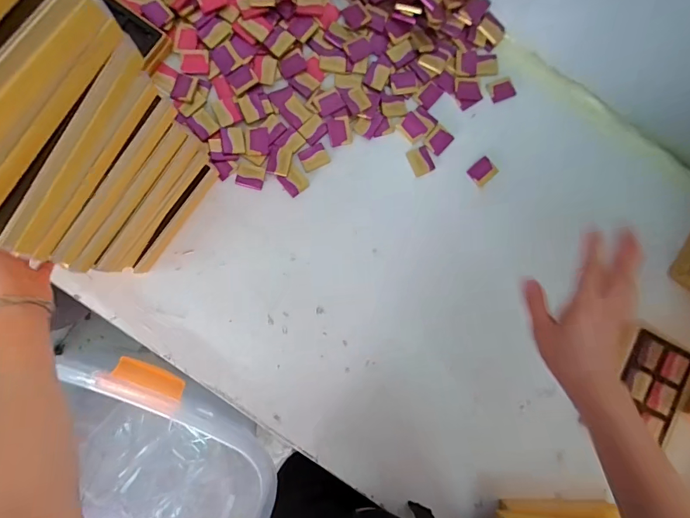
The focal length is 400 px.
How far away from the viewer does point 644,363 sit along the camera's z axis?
610 mm

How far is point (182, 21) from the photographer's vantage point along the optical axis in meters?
0.57

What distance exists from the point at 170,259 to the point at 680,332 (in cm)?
78.4

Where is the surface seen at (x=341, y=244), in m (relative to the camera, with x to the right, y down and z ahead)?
(-0.007, -0.022, 0.592)

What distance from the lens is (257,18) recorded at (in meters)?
0.58

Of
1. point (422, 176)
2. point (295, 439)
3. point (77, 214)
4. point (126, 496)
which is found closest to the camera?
point (77, 214)

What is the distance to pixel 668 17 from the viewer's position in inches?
31.84

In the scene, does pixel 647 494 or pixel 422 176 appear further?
pixel 422 176

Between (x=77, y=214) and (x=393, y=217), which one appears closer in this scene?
(x=77, y=214)

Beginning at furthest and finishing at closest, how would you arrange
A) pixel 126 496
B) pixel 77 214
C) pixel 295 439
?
pixel 126 496
pixel 295 439
pixel 77 214

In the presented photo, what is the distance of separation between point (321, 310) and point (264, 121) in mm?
290

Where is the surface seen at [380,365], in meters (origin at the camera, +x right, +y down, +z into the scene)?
(0.051, 0.156, 0.589)

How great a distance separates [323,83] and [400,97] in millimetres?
120

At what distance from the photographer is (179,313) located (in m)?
0.55

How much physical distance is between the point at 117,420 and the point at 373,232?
0.70 m

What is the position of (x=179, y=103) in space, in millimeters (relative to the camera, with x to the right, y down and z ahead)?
(-239, -222, 558)

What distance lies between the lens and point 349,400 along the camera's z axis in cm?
57.8

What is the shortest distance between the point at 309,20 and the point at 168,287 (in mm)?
445

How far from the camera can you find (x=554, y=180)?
61.9cm

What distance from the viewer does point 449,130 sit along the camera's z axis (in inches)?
24.96

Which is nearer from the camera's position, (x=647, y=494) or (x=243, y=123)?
(x=647, y=494)

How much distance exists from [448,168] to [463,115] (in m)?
0.09

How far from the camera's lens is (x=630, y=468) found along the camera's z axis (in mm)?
349
